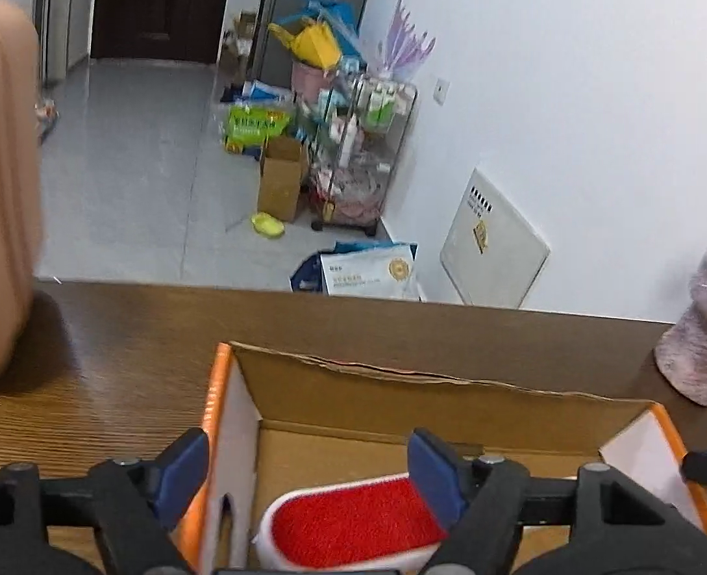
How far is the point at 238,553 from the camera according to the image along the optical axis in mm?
208

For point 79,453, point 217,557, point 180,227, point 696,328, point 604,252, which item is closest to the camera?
point 217,557

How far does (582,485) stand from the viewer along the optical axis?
87 millimetres

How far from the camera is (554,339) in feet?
1.588

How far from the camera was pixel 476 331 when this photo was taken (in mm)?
455

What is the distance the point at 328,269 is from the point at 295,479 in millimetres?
1084

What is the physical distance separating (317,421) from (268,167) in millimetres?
1711

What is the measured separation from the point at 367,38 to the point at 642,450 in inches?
97.46

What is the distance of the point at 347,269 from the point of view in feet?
4.446

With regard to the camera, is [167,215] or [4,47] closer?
[4,47]

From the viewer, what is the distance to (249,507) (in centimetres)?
24.2

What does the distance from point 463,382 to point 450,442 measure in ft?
0.177

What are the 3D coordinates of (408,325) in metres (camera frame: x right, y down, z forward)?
(0.049, 0.033, 0.433)

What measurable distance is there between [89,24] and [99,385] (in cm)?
448.9

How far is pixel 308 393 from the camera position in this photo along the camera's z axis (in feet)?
0.934

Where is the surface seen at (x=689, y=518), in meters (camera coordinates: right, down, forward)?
(0.244, 0.156, 0.254)

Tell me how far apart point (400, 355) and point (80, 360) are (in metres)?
0.250

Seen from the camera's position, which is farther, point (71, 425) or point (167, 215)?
point (167, 215)

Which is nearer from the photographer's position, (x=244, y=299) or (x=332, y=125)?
(x=244, y=299)

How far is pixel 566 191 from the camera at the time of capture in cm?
103.3

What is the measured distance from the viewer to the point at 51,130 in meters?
2.295

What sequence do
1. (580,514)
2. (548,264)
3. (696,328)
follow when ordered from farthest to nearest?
1. (548,264)
2. (696,328)
3. (580,514)

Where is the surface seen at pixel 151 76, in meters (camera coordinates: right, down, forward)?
(-1.580, -1.723, 3.411)
